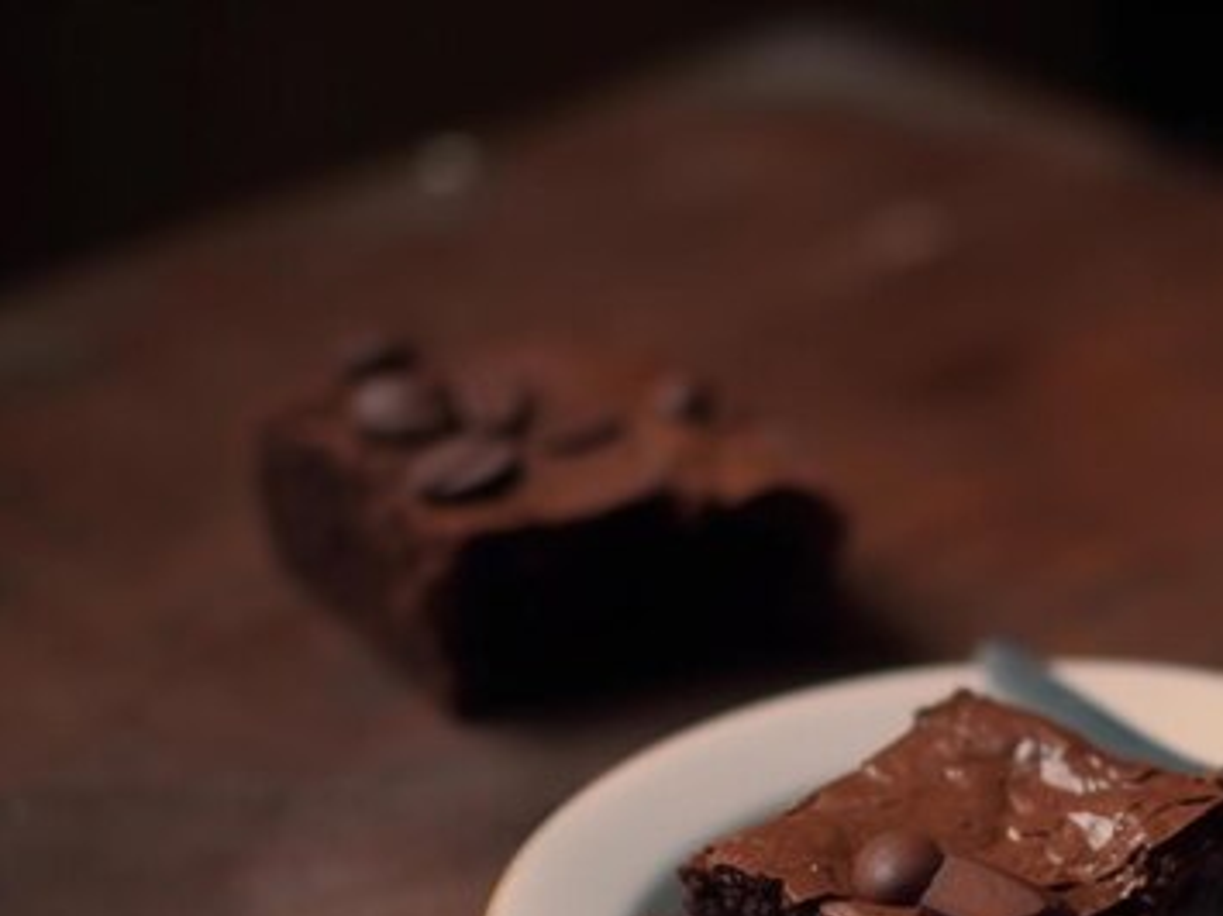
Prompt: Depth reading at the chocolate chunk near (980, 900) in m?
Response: 0.609 metres

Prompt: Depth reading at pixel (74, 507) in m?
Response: 0.818 metres

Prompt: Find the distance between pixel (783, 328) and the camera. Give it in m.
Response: 0.876 metres

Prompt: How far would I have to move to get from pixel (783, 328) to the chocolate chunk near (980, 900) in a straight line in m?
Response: 0.289 metres

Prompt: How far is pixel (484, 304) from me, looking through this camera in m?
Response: 0.889 metres

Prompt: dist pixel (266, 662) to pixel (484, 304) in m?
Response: 0.143 metres

